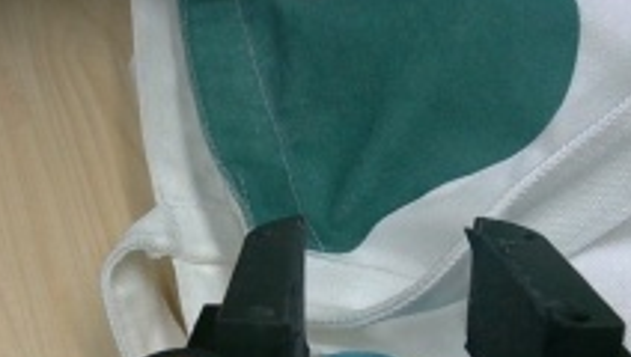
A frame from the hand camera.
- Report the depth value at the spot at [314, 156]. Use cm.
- It's roughly 21.2 centimeters from the lens.
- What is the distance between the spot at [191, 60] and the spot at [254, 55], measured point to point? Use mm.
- That's roughly 23 millimeters.
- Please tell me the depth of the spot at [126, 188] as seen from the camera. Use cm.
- The spot at [126, 188] sits about 23.6 centimeters away.
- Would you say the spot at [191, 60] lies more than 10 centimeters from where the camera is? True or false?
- True
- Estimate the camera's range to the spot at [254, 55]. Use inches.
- 9.4 inches.
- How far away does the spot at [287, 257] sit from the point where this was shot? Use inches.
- Its depth is about 3.6 inches.
